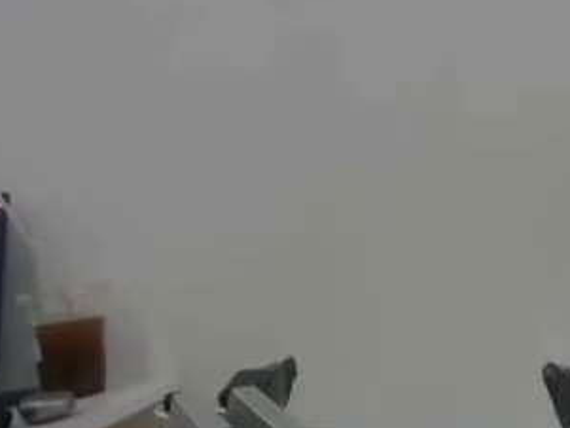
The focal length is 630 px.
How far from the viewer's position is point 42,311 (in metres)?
0.758

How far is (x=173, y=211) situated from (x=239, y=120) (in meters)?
0.138

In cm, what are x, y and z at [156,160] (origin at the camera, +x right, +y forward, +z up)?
(-15.2, 80.3, 6.6)

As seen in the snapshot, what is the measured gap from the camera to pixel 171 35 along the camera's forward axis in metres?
0.799

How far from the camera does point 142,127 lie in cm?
80.9

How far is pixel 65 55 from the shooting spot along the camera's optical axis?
0.843 meters

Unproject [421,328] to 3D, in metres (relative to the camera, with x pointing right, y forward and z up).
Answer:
(0.156, 0.696, -0.131)

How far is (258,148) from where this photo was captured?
76.2cm

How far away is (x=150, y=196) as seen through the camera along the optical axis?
805 millimetres

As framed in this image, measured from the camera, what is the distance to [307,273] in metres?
0.740

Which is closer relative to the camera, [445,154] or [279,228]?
[445,154]

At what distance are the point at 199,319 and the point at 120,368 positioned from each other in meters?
0.122

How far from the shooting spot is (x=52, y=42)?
84.9cm

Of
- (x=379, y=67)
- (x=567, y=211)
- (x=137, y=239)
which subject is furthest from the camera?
(x=137, y=239)

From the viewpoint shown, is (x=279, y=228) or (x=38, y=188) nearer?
(x=279, y=228)

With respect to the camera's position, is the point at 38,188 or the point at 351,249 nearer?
the point at 351,249

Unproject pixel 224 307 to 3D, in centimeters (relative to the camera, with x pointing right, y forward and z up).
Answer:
(-6.9, 77.3, -11.3)

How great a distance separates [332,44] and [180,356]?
0.417 metres

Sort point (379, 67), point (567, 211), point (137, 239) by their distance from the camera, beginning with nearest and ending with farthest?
point (567, 211), point (379, 67), point (137, 239)

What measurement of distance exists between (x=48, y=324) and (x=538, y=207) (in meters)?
0.561

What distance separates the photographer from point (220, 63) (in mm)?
778

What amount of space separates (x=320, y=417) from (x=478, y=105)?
1.329 ft

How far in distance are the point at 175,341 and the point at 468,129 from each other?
43.4cm
